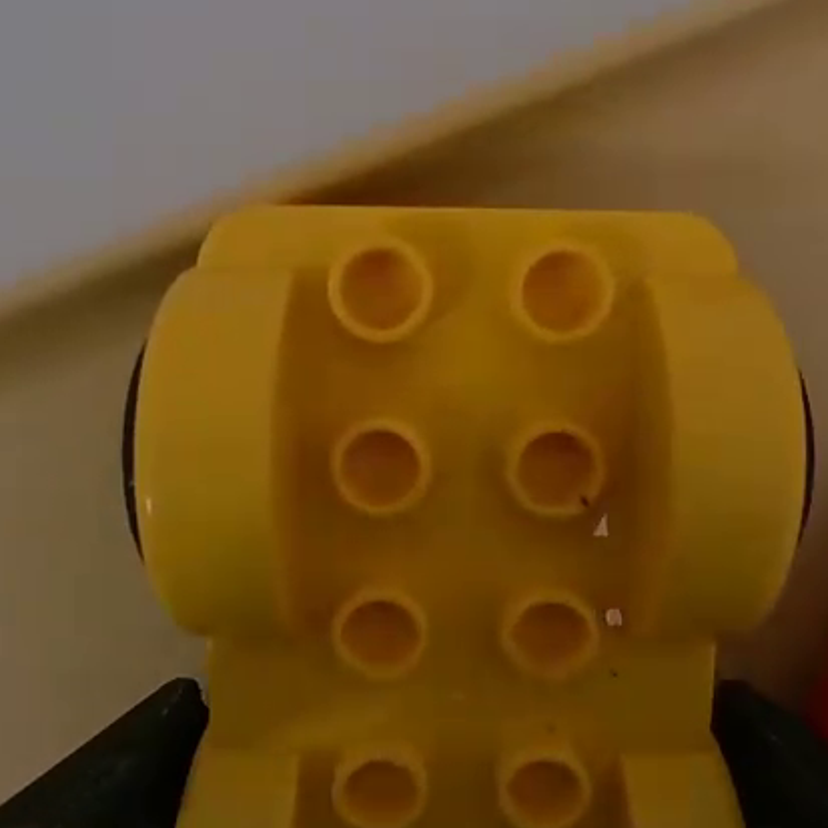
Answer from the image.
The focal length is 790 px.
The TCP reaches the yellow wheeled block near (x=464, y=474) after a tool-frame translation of 0.0 inches to the right, 1.5 inches up and 0.2 inches back.
